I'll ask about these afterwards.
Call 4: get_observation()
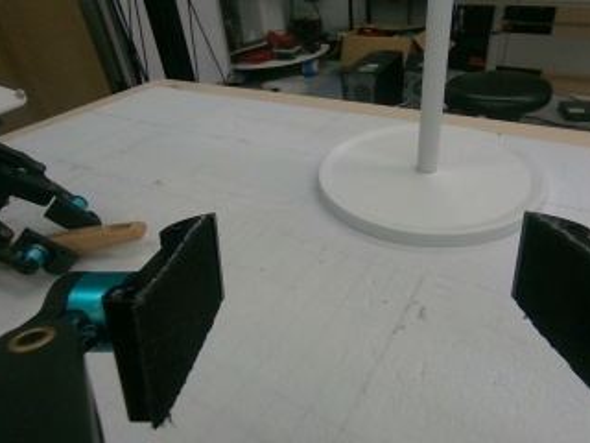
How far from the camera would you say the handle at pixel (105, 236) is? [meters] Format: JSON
{"value_m": 0.319}
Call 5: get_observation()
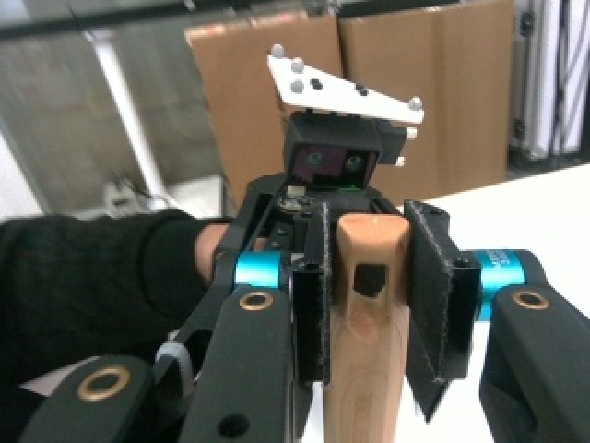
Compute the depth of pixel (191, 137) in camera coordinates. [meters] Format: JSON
{"value_m": 2.521}
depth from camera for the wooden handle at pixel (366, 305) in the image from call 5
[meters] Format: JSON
{"value_m": 0.096}
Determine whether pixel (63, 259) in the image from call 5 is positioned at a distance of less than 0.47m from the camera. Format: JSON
{"value": true}
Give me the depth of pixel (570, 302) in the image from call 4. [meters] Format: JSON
{"value_m": 0.077}
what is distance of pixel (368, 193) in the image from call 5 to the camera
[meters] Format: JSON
{"value_m": 0.212}
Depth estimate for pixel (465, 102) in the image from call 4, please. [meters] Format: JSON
{"value_m": 1.135}
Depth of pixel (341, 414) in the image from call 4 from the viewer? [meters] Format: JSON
{"value_m": 0.202}
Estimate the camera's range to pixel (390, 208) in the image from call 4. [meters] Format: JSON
{"value_m": 0.327}
